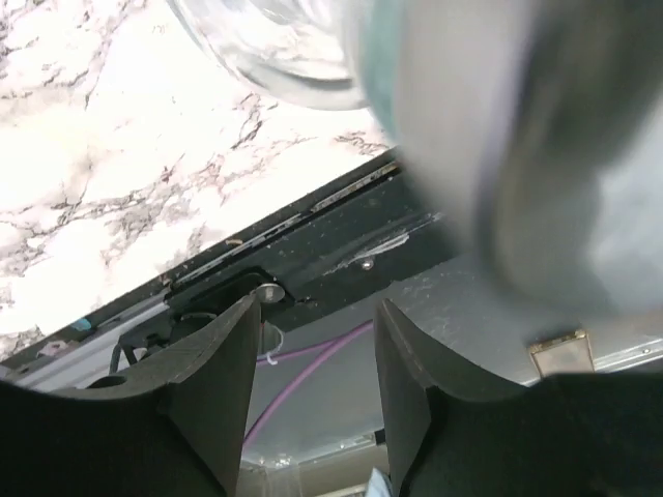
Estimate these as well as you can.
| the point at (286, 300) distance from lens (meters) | 0.425 |
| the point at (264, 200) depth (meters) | 0.328 |
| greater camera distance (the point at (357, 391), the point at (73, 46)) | point at (357, 391) |
